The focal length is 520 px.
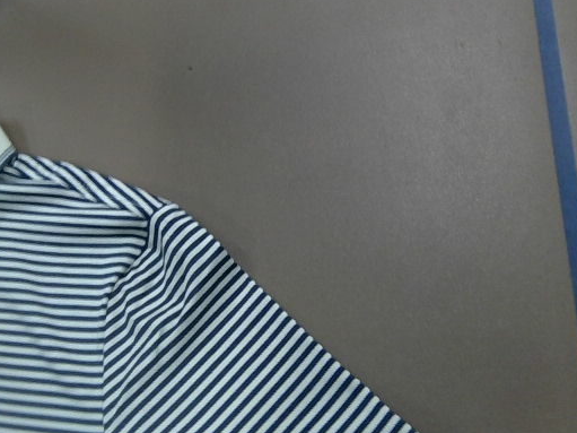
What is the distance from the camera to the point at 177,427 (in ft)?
0.872

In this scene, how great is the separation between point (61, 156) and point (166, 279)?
0.117 meters

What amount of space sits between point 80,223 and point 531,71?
27.6 centimetres

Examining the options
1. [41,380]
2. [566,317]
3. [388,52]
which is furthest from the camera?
[388,52]

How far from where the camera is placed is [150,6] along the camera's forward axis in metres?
0.360

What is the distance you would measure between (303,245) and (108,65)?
185 mm

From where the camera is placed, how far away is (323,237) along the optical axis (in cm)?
29.2

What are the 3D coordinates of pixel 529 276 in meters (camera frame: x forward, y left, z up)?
(0.271, -0.122, -0.030)

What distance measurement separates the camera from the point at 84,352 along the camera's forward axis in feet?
0.935

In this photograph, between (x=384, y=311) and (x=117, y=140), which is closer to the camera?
(x=384, y=311)

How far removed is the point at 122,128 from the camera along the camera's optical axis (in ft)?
1.090

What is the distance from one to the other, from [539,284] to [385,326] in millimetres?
79

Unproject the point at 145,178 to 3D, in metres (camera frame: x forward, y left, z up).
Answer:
(0.319, 0.089, 0.024)

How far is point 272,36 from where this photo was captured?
0.338 metres

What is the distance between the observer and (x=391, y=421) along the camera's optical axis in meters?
0.255

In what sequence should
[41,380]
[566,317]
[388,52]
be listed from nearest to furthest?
[566,317], [41,380], [388,52]

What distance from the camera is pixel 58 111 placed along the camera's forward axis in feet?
1.126

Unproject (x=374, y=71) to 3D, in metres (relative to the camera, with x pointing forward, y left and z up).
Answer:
(0.320, -0.052, 0.087)

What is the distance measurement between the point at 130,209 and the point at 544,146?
23.2 centimetres

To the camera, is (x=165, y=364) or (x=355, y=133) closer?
(x=165, y=364)

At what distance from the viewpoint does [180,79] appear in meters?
0.338

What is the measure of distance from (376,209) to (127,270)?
146 mm

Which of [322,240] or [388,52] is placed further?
[388,52]
